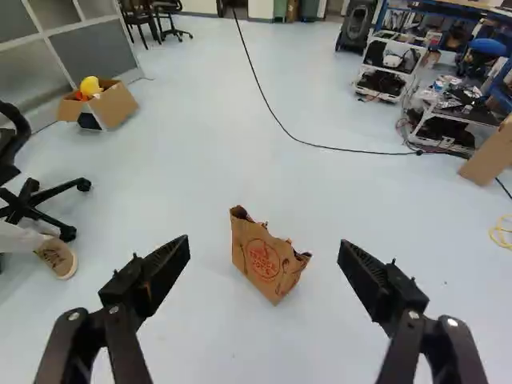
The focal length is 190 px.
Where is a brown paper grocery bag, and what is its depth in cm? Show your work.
Position in the image: (266, 258)
Opposite edges: (232, 237), (296, 282)
Apparent size = √((296 - 232)² + (282 - 237)²) = 78 px
Physical size ≈ 32.1 cm
Distance from the camera = focal length × physical size / apparent size = 190 × 32.1 / 78 = 78.2 cm
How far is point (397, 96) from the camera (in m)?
2.172
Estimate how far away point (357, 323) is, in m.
0.836
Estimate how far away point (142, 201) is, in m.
1.224
